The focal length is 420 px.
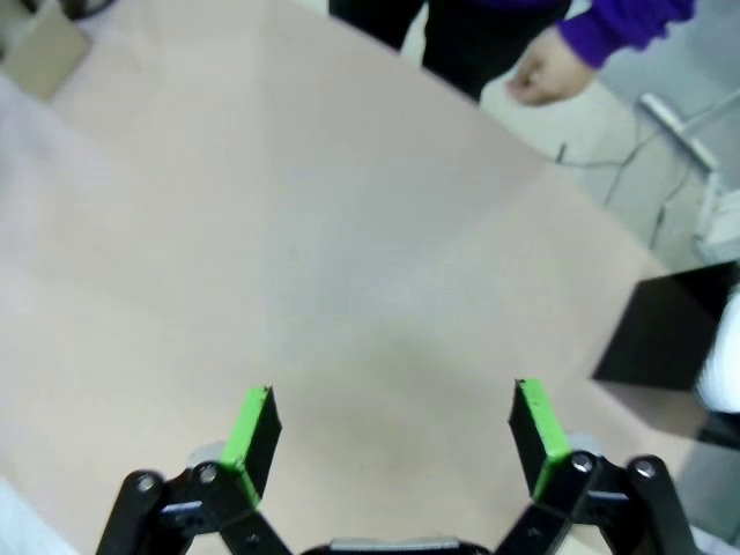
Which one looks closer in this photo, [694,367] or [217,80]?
[694,367]

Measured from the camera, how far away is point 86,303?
32.4 centimetres

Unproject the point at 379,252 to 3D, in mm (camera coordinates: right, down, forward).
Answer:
(8, -28, 350)

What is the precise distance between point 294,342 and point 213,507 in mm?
257

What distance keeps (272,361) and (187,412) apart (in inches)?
3.48

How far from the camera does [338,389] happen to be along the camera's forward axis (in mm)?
338

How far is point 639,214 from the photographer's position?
4.573ft

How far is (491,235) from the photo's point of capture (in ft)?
1.183

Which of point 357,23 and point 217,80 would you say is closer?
point 217,80

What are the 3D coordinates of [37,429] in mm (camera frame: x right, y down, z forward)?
(-331, 143, 307)

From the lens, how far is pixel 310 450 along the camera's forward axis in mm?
331

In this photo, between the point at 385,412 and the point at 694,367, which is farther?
the point at 385,412

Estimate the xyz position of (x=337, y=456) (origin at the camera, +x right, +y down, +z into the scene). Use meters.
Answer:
(-0.028, 0.142, 0.332)

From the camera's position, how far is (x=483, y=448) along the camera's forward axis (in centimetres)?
34.3

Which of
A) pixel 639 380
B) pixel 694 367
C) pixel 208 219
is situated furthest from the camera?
pixel 208 219

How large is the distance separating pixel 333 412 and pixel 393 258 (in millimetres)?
137

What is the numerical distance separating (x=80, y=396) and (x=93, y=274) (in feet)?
0.373

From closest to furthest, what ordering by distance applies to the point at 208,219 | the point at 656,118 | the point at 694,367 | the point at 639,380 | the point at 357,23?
the point at 694,367 → the point at 639,380 → the point at 208,219 → the point at 357,23 → the point at 656,118

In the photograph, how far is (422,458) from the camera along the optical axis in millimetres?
338

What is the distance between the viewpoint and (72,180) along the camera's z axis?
1.086 ft

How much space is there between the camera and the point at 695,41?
1255mm

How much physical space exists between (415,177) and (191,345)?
24.0 centimetres

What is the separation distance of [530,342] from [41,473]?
1.644ft
